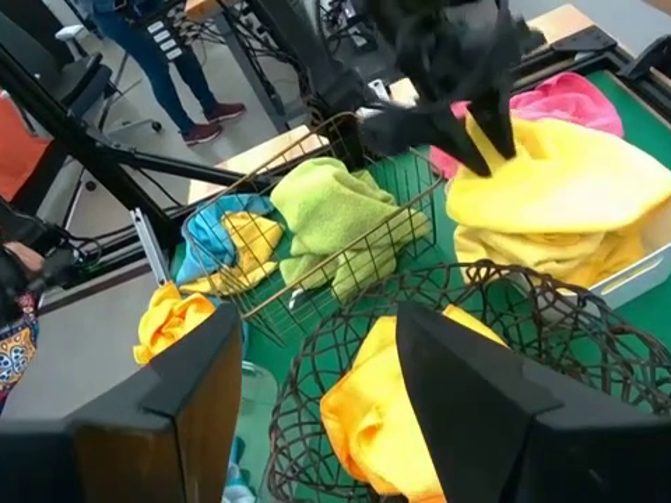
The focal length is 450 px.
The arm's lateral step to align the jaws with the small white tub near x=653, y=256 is 30.4 centimetres to the right.
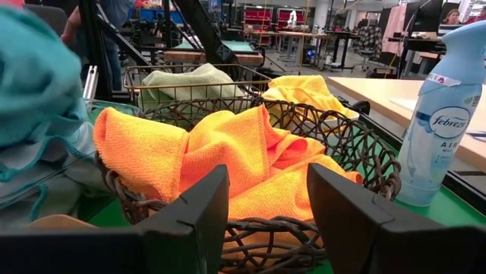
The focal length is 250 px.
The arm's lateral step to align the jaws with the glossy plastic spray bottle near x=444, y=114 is 24.0 centimetres to the right.
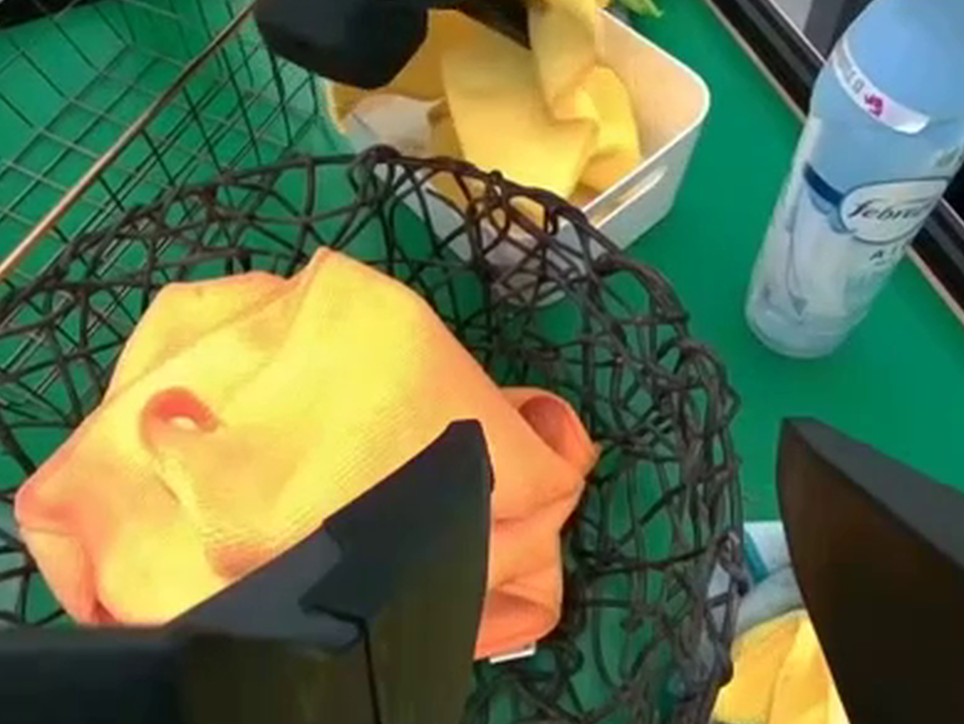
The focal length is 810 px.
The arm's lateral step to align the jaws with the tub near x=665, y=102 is 4.9 centimetres to the right.
